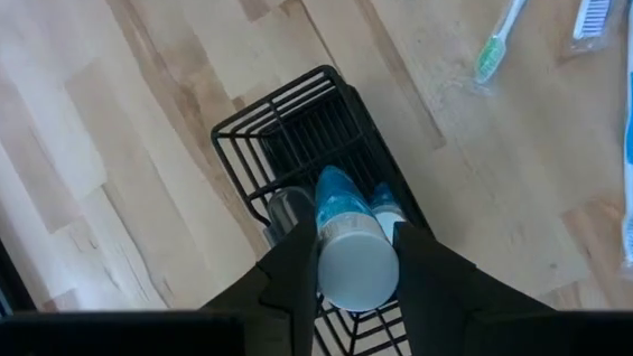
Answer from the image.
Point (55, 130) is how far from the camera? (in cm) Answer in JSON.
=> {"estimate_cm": 33.6}
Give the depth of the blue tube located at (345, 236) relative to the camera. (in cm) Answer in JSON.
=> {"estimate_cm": 9.5}
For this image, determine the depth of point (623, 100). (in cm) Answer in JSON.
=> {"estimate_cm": 23.6}
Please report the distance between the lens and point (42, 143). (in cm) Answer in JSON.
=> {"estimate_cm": 34.0}
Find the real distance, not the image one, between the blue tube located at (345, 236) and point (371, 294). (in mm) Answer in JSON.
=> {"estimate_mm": 17}
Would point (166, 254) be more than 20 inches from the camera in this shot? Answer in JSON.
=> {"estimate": false}
